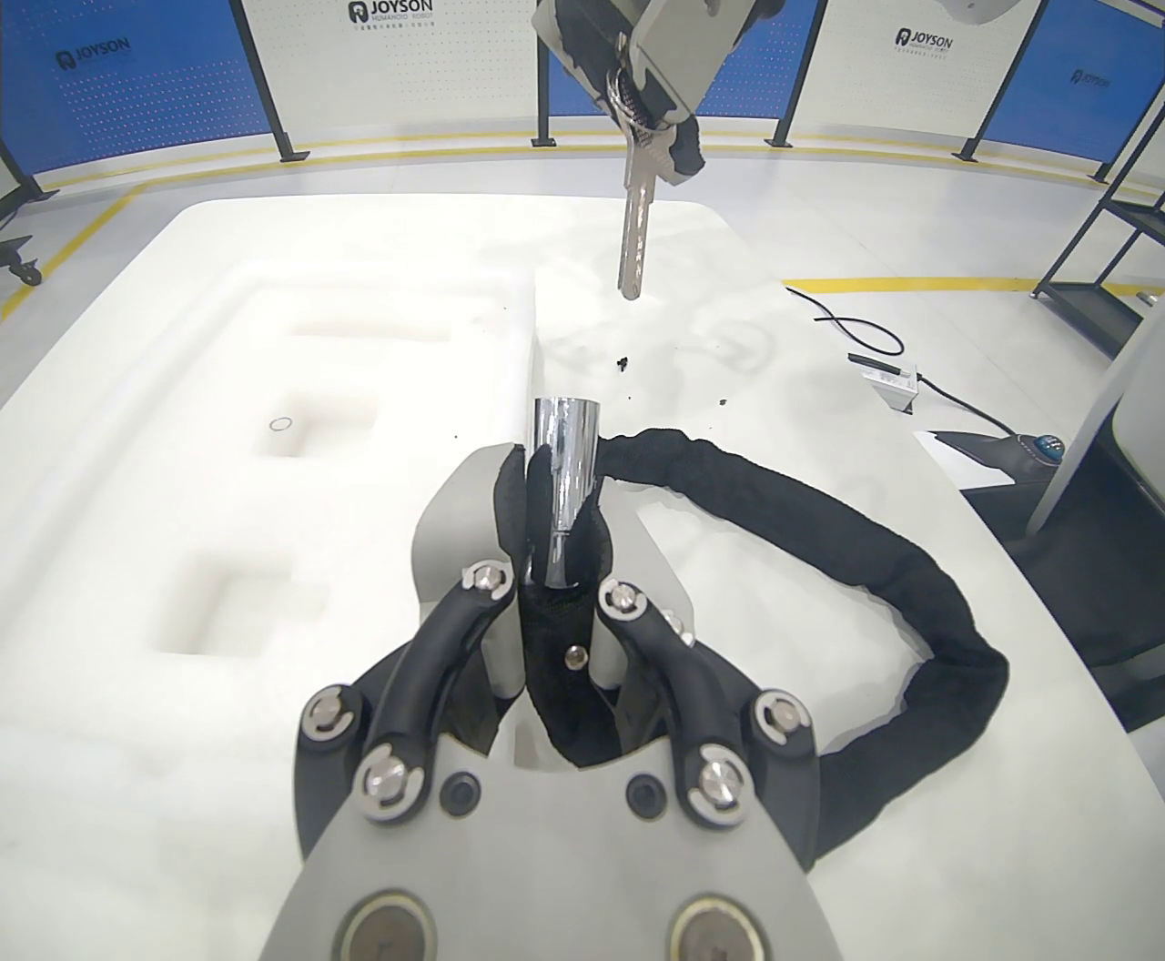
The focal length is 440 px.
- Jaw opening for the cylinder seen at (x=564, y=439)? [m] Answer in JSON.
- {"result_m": 0.018}
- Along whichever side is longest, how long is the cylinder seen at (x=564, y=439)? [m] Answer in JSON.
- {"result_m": 0.050}
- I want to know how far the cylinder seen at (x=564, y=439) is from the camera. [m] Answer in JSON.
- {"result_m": 0.117}
